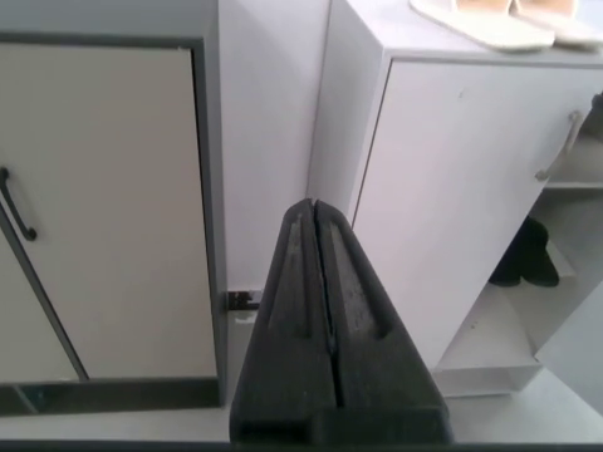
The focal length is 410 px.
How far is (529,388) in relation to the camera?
1.011 metres

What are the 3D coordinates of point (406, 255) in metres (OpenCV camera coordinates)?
(0.156, 0.044, 0.623)

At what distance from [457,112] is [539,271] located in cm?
42.9

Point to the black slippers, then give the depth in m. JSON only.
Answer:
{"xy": [526, 251], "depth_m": 0.801}

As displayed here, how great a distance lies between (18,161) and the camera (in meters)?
0.468

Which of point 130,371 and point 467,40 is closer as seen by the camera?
point 467,40

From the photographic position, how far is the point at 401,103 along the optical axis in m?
0.490

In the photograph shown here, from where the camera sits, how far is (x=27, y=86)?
1.371ft

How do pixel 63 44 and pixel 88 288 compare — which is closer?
pixel 63 44

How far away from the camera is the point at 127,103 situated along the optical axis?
0.444 metres

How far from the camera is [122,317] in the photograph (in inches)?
25.51

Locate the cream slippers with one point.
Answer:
(508, 18)

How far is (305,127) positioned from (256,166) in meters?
0.124

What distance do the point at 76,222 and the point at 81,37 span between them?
0.793 ft

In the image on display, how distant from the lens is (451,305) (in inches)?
28.24

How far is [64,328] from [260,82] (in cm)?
54.3

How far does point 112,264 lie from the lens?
22.83 inches

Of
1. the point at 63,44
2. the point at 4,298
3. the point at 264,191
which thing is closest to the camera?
the point at 63,44

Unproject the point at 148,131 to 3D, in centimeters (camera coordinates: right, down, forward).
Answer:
(-17.7, -11.0, 46.7)
